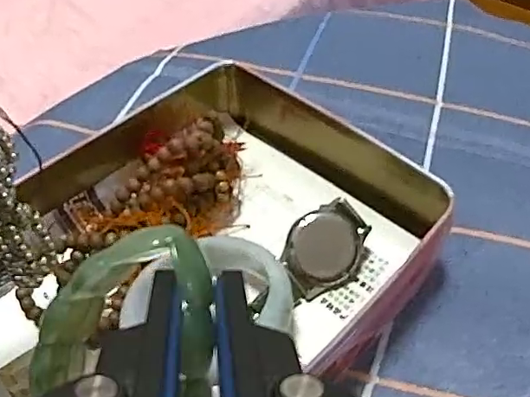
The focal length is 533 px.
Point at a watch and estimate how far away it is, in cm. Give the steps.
Position in the image: (324, 241)
Edges: (309, 211), (342, 285)
Size in the image = √((342 - 309)² + (285 - 211)²) = 81 px
True size ≈ 3.7 cm
Distance from the camera = focal length · true size / size in the image = 533 · 3.7 / 81 = 24.3 cm
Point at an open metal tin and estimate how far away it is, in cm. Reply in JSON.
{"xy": [346, 133], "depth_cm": 24.7}
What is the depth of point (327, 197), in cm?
26.6
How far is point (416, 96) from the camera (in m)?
0.31
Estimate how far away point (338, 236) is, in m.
0.23
